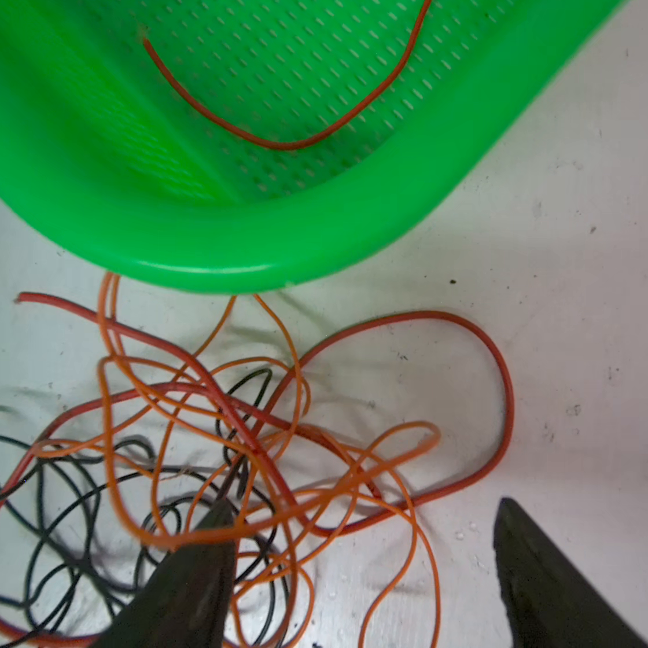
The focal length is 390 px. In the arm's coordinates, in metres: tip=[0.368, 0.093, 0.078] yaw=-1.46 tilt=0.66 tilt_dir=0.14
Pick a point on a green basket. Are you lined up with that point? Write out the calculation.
Green basket: at (23, 85)
Where the gripper would land, going straight down: (357, 464)
Offset right in the image ≈ -0.074 m
Offset up in the image ≈ 0.094 m
Image right, in the arm's axes = (cos(yaw), sin(yaw)) = (cos(-1.46), sin(-1.46)) = (0.111, -0.994)
Image up, in the arm's axes = (-sin(yaw), cos(yaw)) = (0.994, 0.111)
Move = offset right × image right + offset up × image up = -0.074 × (0.111, -0.994) + 0.094 × (0.994, 0.111) = (0.085, 0.084) m
Goal = tip + move = (0.368, 0.093) + (0.085, 0.084) = (0.453, 0.177) m
Length of the move = √(0.085² + 0.084²) = 0.120 m
Lined up (within 0.02 m)? 0.120 ≥ 0.02, so no
